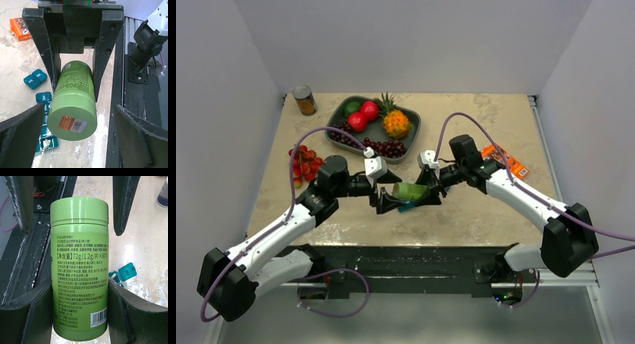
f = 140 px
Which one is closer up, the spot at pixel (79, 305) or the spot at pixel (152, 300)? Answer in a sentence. The spot at pixel (79, 305) is closer to the camera.
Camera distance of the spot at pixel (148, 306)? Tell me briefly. 6.9 cm.
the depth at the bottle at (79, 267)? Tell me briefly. Around 9.6 cm.
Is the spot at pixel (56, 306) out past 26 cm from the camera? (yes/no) no
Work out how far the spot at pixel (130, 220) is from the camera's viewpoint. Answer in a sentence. It's about 36.4 cm away.
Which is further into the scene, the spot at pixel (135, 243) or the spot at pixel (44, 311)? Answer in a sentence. The spot at pixel (135, 243) is further away.
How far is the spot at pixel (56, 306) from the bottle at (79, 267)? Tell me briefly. Just about 3.7 cm.
